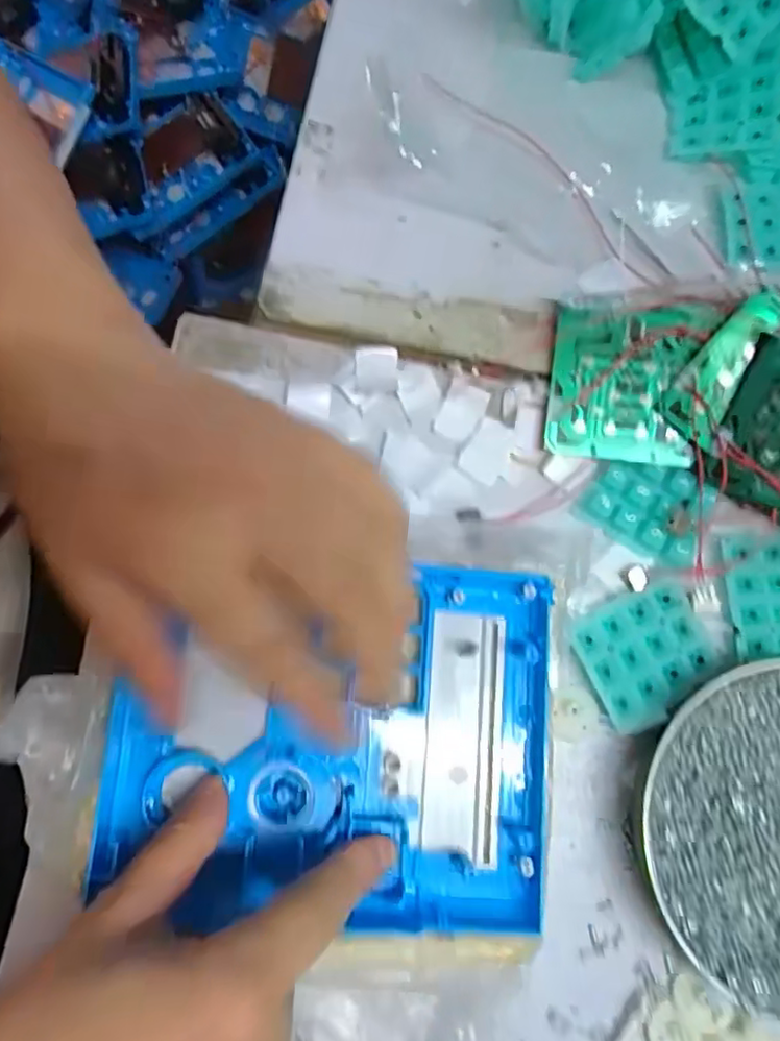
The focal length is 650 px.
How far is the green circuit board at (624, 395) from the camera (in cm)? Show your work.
Edge pixels: (556, 319), (725, 319)
Physical size ≈ 7.9 cm
Size in pixels = 725 - 556 = 169 px
Distance = focal length · physical size / size in pixels = 650 · 7.9 / 169 = 30.4 cm
